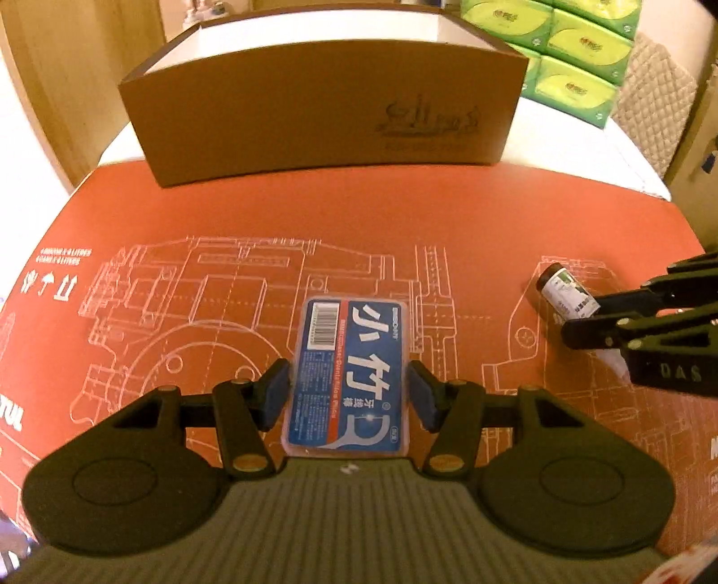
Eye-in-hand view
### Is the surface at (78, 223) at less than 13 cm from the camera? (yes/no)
No.

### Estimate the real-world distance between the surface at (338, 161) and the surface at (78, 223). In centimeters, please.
Just about 28.0 cm.

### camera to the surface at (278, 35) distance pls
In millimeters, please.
Close to 356 mm.

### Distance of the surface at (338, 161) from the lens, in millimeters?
The surface at (338, 161) sits about 284 mm away.

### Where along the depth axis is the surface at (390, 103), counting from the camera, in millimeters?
I'd say 237 mm.

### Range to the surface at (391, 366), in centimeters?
I'd estimate 14.4 cm.

